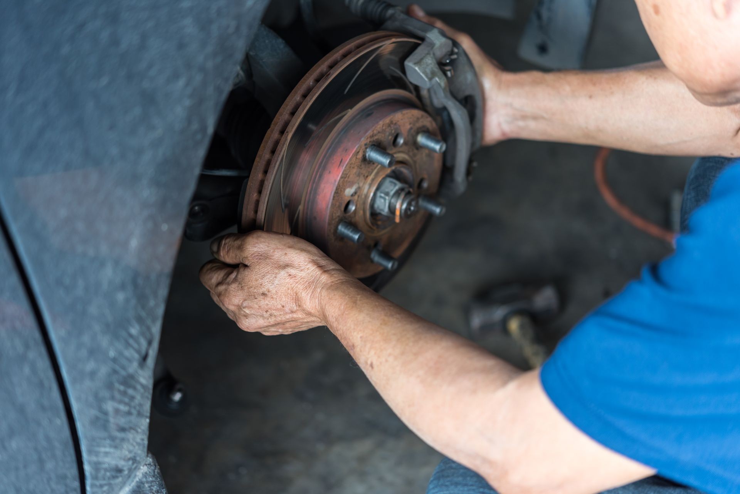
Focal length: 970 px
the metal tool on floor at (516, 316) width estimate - 0.4 feet
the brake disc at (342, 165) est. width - 0.8 feet
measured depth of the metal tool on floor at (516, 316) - 4.7 feet
